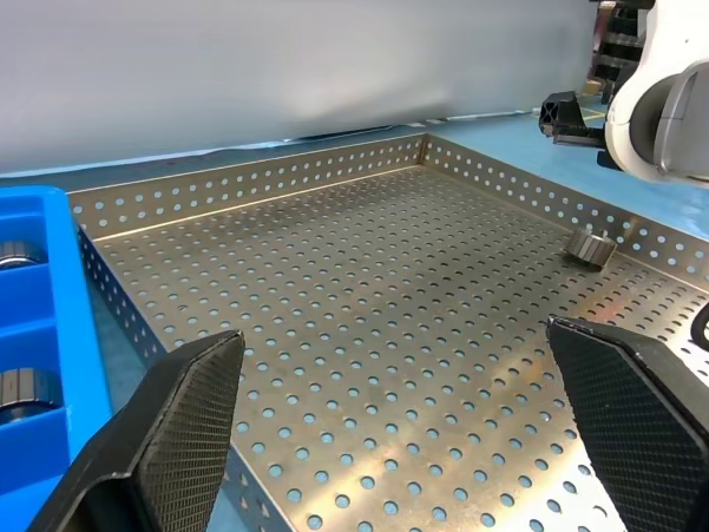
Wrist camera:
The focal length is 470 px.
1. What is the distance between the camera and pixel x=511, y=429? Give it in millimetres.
Around 248mm
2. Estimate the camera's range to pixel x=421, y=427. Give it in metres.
Around 0.242m
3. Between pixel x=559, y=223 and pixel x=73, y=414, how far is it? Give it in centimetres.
Around 45.5cm
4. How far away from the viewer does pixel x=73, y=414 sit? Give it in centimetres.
Around 15.3cm
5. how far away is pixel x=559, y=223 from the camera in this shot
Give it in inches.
Around 18.8in
